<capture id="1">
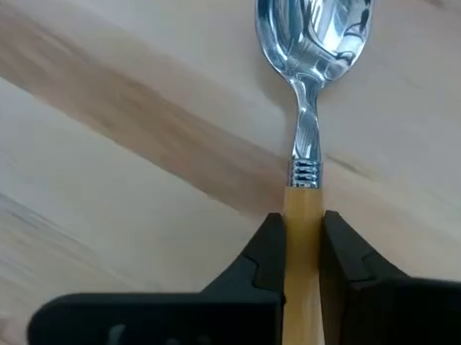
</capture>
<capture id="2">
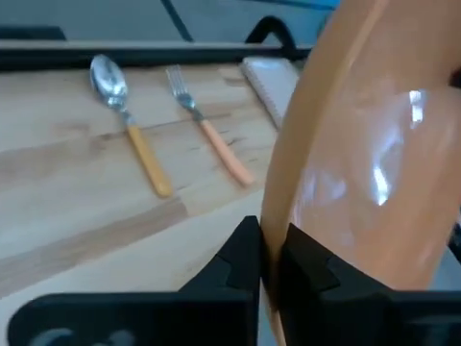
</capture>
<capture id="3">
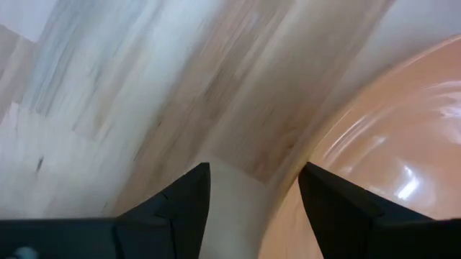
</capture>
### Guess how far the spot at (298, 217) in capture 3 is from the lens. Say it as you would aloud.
Fourteen centimetres.

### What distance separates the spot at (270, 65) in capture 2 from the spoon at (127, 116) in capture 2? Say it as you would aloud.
Thirty-two centimetres.

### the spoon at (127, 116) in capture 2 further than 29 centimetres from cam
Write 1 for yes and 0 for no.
1

